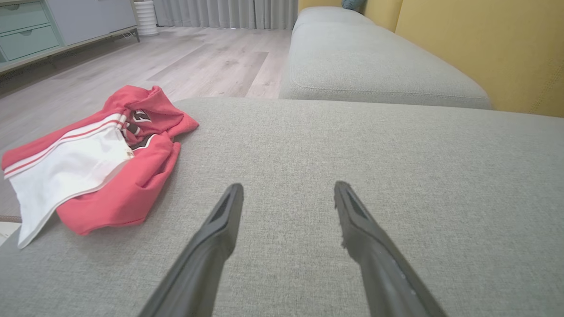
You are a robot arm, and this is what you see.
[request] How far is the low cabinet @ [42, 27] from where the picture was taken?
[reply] ~1.563 m.
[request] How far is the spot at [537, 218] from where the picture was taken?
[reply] ~0.190 m.
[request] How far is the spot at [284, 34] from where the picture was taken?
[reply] ~3.056 m.
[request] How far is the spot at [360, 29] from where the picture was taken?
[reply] ~1.099 m.
